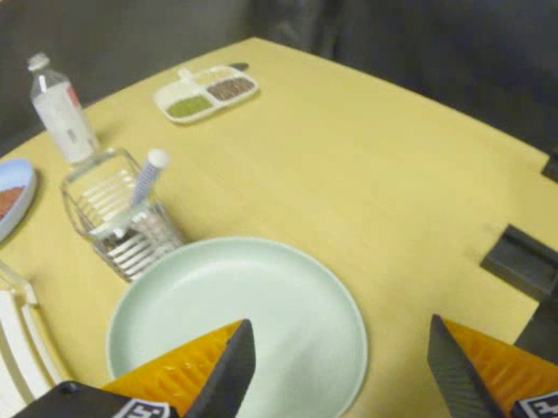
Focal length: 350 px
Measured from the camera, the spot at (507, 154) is 0.395 m away.
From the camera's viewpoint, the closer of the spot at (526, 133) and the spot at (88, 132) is the spot at (88, 132).
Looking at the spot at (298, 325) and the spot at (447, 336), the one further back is the spot at (298, 325).
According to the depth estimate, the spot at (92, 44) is 0.663 m from the camera.
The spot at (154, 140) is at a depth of 0.511 m.
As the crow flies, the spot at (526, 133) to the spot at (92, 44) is 1.149 m.
